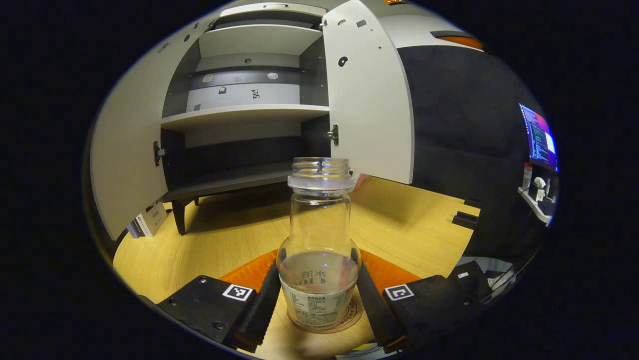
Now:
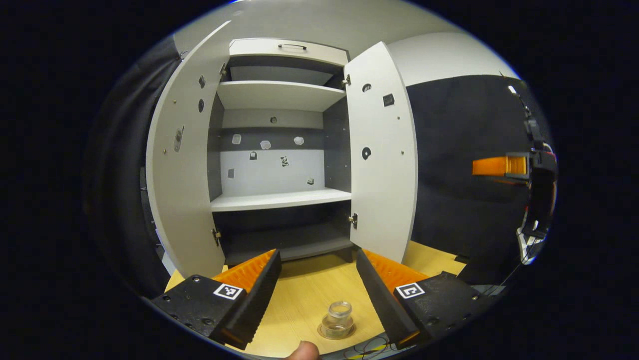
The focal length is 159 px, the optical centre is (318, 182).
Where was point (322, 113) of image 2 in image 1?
[299, 56]
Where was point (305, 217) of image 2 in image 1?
[277, 156]
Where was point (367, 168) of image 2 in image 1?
[344, 75]
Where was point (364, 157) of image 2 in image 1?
[341, 65]
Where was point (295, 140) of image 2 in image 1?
[269, 75]
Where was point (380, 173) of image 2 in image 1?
[359, 72]
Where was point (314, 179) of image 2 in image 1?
hidden
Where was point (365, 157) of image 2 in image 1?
[342, 64]
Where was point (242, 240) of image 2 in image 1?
[200, 179]
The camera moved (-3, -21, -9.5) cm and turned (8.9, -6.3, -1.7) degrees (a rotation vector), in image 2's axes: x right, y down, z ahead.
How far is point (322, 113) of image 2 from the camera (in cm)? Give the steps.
Same point in image 1: (299, 56)
Lens distortion: too large to triangulate
Estimated depth: about 72.5 cm
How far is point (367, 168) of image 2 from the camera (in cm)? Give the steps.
Same point in image 1: (344, 75)
Lens distortion: too large to triangulate
Estimated depth: about 44.6 cm
